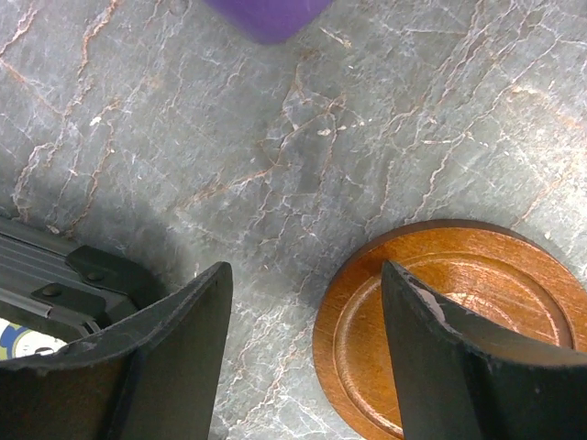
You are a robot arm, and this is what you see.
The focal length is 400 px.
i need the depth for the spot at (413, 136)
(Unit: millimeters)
~144 millimeters
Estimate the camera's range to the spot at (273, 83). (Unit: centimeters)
~15.1 centimeters
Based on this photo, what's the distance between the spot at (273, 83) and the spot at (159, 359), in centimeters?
~10.9 centimeters
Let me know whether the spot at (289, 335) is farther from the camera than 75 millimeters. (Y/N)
Y
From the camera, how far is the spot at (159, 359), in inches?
~3.1 inches
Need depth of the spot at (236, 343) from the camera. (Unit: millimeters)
~188 millimeters
